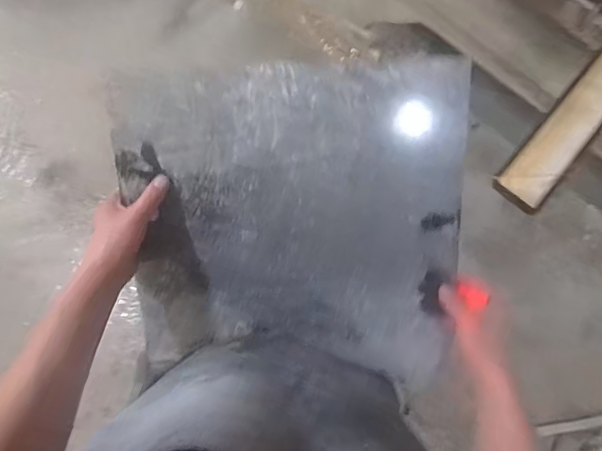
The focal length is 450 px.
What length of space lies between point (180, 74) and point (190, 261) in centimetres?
23.0

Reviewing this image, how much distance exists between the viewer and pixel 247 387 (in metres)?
0.343

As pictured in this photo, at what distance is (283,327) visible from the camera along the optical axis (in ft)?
1.978

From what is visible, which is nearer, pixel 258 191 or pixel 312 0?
pixel 258 191

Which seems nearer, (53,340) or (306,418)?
(306,418)

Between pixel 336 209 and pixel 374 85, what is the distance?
0.152 m

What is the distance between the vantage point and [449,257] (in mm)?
570

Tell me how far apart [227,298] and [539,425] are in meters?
1.255

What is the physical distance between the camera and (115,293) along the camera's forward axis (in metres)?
0.527

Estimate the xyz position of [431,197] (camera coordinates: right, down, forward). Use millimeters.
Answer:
(159, -34, 549)

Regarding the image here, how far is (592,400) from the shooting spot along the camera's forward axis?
1.327m

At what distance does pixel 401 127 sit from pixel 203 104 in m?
0.230

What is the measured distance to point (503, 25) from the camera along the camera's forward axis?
116.2cm

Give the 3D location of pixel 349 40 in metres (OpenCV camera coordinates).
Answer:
(0.187, -0.706, 1.727)

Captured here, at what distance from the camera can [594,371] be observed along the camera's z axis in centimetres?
133.7

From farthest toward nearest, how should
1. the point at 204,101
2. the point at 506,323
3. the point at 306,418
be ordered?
the point at 506,323
the point at 204,101
the point at 306,418

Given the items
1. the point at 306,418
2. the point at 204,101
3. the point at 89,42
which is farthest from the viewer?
the point at 89,42

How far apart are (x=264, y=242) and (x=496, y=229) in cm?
122.7

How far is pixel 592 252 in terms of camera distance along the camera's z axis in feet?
4.937

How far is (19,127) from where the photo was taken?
1648 millimetres

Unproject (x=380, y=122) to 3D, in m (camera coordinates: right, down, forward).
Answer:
(0.093, -0.121, 0.525)

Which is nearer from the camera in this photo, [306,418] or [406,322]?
[306,418]

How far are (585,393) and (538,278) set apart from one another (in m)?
0.367
